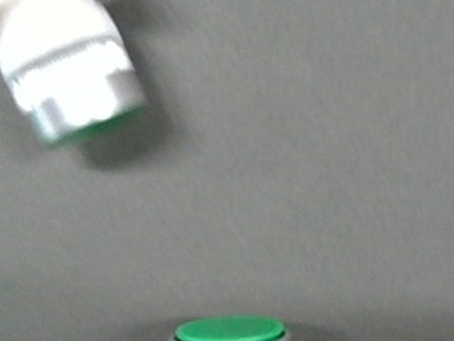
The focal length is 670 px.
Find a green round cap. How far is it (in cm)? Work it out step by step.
Location: (222, 333)
Edges: (175, 337), (284, 327)
Size in pixels = sqrt((284 - 175)^2 + (337 - 327)^2) = 109 px
True size: about 2.5 cm
Distance from the camera = focal length * true size / size in pixels = 670 * 2.5 / 109 = 15.4 cm
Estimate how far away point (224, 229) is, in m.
0.173
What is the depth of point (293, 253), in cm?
17.4
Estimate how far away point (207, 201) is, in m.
0.172
